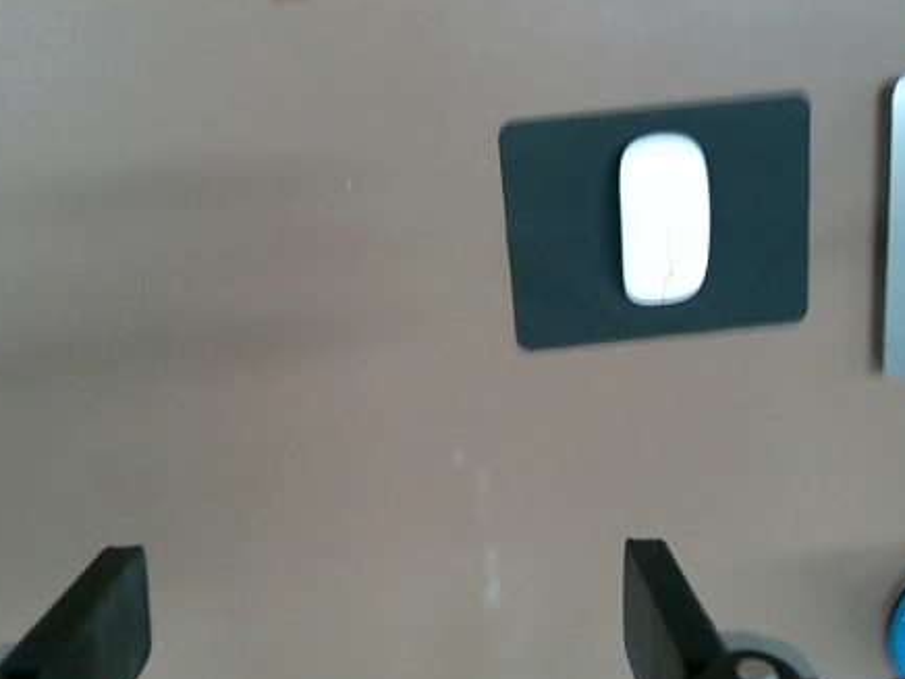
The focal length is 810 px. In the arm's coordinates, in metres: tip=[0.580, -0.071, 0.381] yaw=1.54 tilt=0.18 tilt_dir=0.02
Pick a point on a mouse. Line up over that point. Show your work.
Mouse: at (663, 219)
Spot straight below the gripper: (418, 190)
Offset right in the image ≈ 0.162 m
Offset up in the image ≈ -0.020 m
Image right, in the arm's axes = (cos(yaw), sin(yaw)) = (cos(1.54), sin(1.54)) = (0.031, 1.000)
Image up, in the arm's axes = (-sin(yaw), cos(yaw)) = (-1.000, 0.031)
Move = offset right × image right + offset up × image up = 0.162 × (0.031, 1.000) + (-0.020) × (-1.000, 0.031) = (0.025, 0.161) m
Goal = tip + move = (0.580, -0.071) + (0.025, 0.161) = (0.605, 0.090) m
Length of the move = √(0.025² + 0.161²) = 0.163 m
Lined up before the move (within 0.02 m)? 0.163 ≥ 0.02, so no
